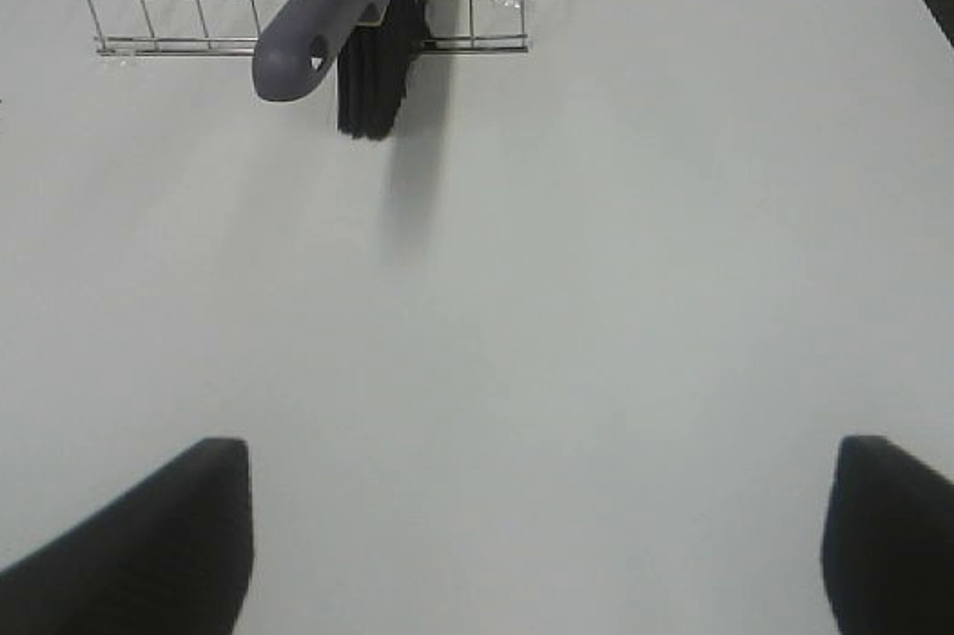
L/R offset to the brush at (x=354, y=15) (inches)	left 3.1
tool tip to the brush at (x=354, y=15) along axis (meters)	0.338
